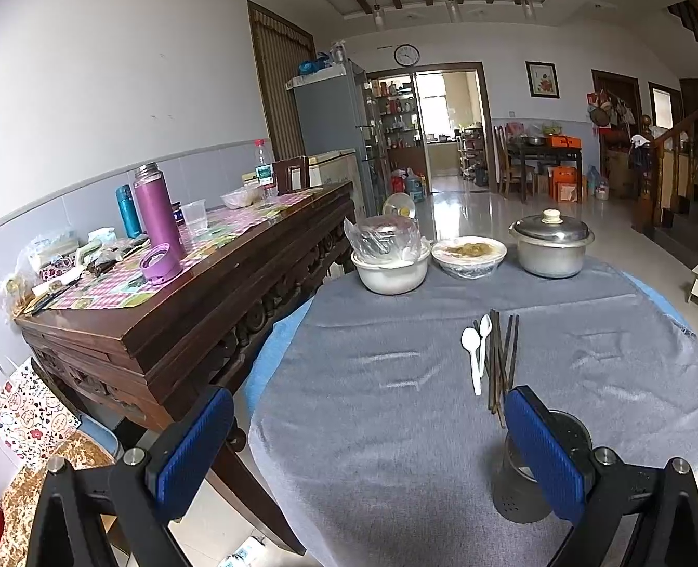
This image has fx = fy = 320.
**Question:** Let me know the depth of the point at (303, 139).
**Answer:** 3.018 m

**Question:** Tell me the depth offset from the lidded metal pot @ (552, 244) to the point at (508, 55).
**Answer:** 2.744 m

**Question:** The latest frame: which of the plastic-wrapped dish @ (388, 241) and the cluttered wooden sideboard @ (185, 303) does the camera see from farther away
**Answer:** The plastic-wrapped dish

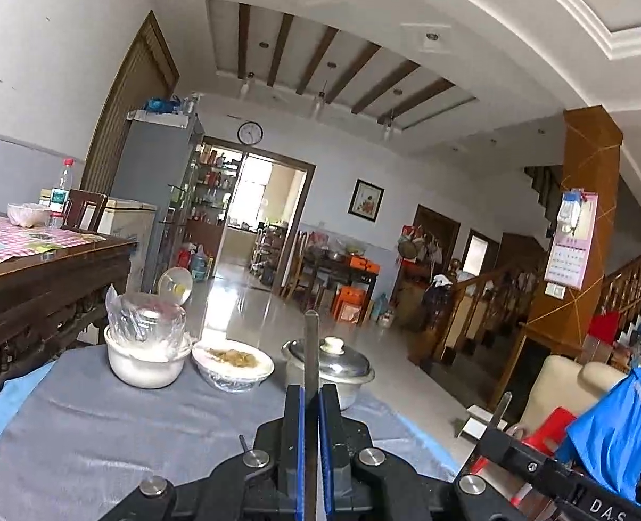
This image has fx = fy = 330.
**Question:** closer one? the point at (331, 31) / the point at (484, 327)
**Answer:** The point at (331, 31)

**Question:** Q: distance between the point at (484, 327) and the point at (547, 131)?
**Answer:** 2.395 m

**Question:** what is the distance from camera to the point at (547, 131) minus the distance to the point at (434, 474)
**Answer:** 2.317 m

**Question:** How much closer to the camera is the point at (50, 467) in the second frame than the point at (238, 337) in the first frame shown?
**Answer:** 0.322 m

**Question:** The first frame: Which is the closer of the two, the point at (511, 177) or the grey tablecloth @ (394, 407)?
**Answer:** The grey tablecloth @ (394, 407)

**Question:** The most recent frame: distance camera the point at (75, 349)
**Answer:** 0.532 m

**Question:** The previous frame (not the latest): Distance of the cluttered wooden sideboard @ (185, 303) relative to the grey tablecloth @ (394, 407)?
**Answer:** 0.328 m

